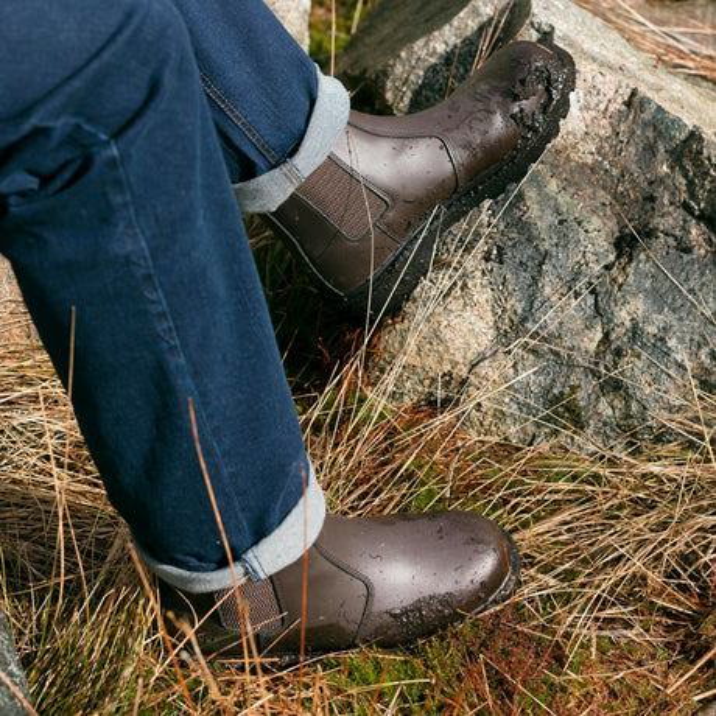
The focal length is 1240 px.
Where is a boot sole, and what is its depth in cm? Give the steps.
Location: (455, 209)
Endpoints: (358, 315), (573, 63)
Size in pixels = sqrt((573 - 358)**2 + (315 - 63)**2) = 331 px
Real size ~ 32.3 cm
Depth = focal length * real size / size in pixels = 1240 * 32.3 / 331 = 121.0 cm
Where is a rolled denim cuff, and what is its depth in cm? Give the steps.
Location: (259, 553)
Endpoints: (173, 586), (324, 517)
Size in pixels = sqrt((324 - 173)**2 + (586 - 517)**2) = 166 px
Real size ~ 11.8 cm
Depth = focal length * real size / size in pixels = 1240 * 11.8 / 166 = 88.1 cm
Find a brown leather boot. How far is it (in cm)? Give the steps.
Location: (361, 587)
Endpoints: (165, 609), (517, 553)
Size in pixels = sqrt((517 - 165)**2 + (609 - 553)**2) = 356 px
Real size ~ 28.9 cm
Depth = focal length * real size / size in pixels = 1240 * 28.9 / 356 = 100.7 cm
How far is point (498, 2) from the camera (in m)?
1.386
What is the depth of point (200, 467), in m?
0.810
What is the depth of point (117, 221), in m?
0.738
